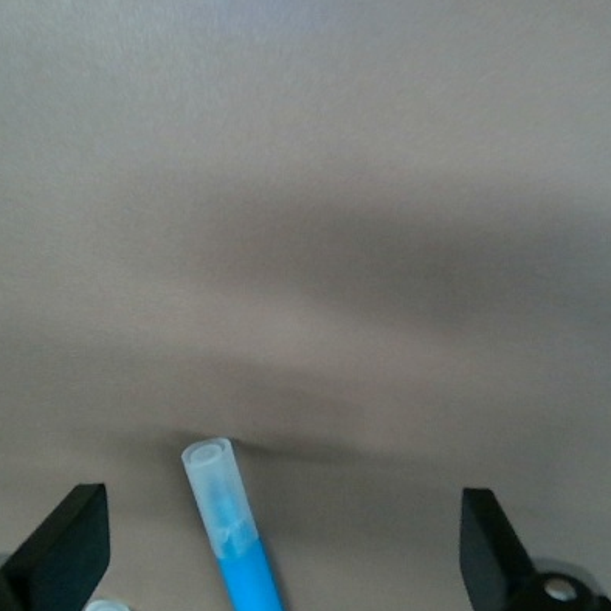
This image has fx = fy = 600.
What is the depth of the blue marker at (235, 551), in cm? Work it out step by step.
Physical size: about 1.5 cm
Edges: (216, 558), (263, 543)
Size in pixels = sqrt((263 - 216)^2 + (558 - 543)^2) = 49 px
Depth = focal length * physical size / size in pixels = 600 * 1.5 / 49 = 18.4 cm
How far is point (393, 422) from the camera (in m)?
0.185
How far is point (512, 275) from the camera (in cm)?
17.4
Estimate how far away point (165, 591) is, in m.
0.201
